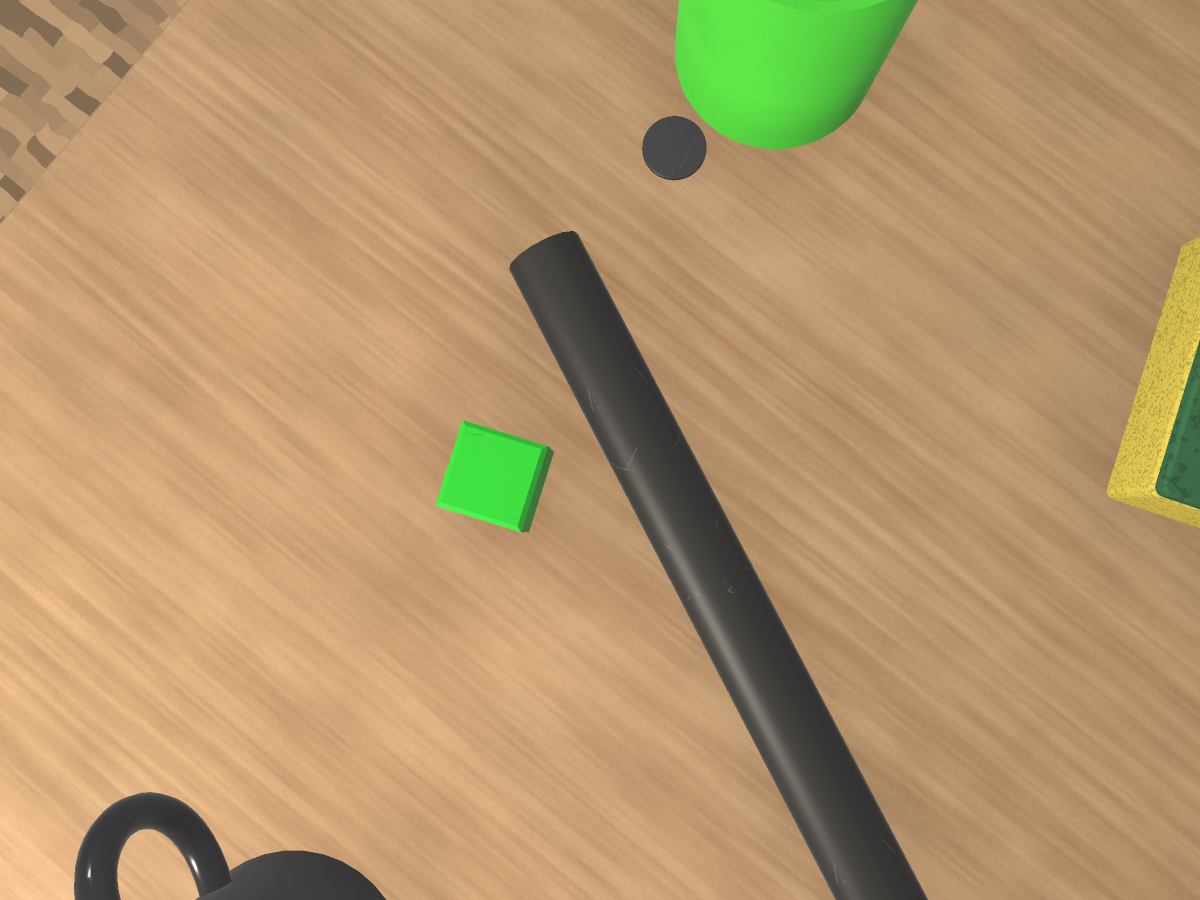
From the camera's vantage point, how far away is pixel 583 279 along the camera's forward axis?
0.315 m

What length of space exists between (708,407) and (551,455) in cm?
5.4

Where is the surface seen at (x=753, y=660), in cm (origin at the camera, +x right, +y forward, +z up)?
(4.6, 30.3, -6.3)

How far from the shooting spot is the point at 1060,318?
13.13 inches

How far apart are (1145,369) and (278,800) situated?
1.028 feet

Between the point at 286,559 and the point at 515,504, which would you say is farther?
the point at 286,559

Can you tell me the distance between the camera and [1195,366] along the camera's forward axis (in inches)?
11.69

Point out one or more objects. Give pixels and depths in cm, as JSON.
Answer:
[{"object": "block", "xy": [495, 477], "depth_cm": 30.8}]

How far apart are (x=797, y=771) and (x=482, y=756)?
100 millimetres

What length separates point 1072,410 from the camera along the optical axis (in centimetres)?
33.1

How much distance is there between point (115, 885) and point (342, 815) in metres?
0.085

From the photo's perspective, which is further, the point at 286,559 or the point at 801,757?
the point at 286,559

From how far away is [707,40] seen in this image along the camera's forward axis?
292 mm

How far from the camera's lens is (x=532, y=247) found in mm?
315

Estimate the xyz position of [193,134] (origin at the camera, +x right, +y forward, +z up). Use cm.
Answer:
(-13.9, 34.7, 10.8)

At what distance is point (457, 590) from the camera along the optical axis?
13.10 inches

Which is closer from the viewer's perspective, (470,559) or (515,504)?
(515,504)

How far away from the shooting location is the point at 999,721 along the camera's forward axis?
0.325 meters
